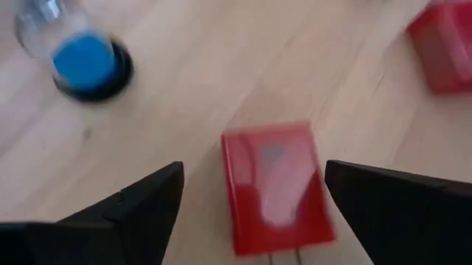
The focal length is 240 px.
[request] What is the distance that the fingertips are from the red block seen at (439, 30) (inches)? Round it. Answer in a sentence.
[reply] The red block seen at (439, 30) sits 6 inches from the gripper's fingertips.
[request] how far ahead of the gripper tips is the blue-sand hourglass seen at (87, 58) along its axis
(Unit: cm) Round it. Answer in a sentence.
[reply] The approach-axis offset between the TCP and the blue-sand hourglass seen at (87, 58) is 3 centimetres.
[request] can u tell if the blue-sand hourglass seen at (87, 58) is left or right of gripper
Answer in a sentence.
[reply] To center on the blue-sand hourglass seen at (87, 58), the arm must translate left.
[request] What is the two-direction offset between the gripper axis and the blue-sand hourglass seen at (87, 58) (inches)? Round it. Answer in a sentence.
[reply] The alignment correction needed for the blue-sand hourglass seen at (87, 58) in the gripper frame is 3 inches to the left and 2 inches up.
